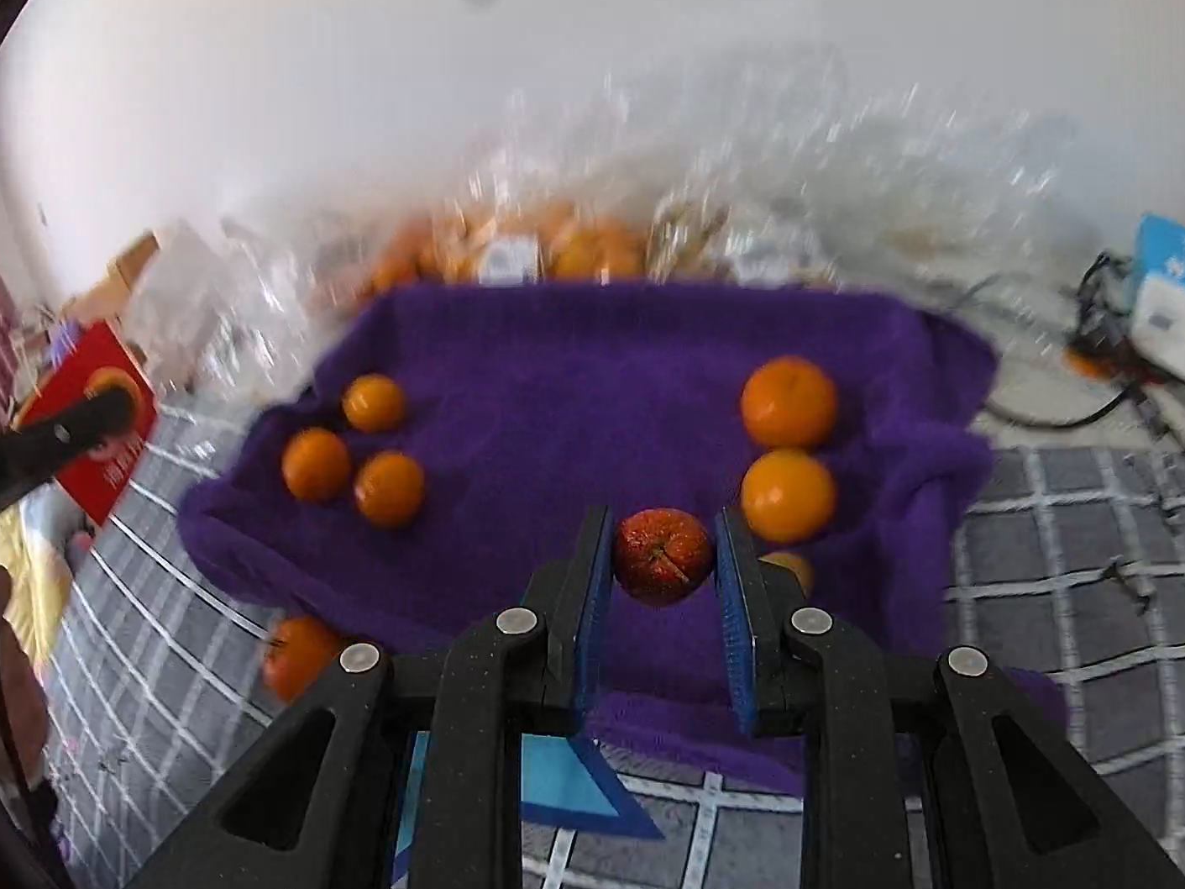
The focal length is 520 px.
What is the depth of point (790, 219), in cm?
28.6
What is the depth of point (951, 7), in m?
0.246
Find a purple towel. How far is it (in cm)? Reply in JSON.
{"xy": [553, 401], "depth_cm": 26.4}
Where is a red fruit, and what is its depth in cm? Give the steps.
Position in the image: (660, 553)
Edge pixels: (663, 508), (663, 606)
Apparent size = 606 - 508 = 98 px
Actual size ≈ 2.2 cm
Depth = focal length · actual size / apparent size = 520 · 2.2 / 98 = 11.7 cm
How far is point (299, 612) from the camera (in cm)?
16.6
